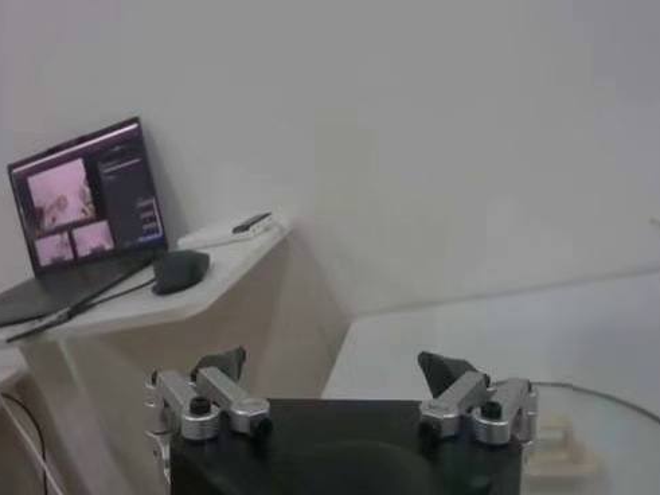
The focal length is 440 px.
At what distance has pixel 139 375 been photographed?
3.287 feet

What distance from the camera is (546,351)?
1.816ft

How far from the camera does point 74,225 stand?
2.825ft

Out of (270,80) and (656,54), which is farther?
(270,80)

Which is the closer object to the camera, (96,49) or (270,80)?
(270,80)

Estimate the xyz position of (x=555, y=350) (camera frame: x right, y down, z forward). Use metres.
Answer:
(0.279, 0.127, 0.551)

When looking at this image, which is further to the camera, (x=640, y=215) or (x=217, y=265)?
(x=640, y=215)

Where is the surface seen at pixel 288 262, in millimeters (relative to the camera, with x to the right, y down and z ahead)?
(-77, 29, 814)

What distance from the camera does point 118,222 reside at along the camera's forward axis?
0.832 metres

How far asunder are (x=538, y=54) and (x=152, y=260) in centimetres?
66.6

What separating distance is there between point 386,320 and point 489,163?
0.302 meters

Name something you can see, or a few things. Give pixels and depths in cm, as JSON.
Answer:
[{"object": "laptop", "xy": [88, 203], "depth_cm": 84.3}]

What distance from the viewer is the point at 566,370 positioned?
20.19 inches

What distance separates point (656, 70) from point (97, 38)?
87.2cm

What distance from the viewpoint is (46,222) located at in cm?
88.0

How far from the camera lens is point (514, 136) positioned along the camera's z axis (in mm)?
655

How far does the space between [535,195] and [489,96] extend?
163 millimetres

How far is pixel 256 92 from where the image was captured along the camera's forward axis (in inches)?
28.72
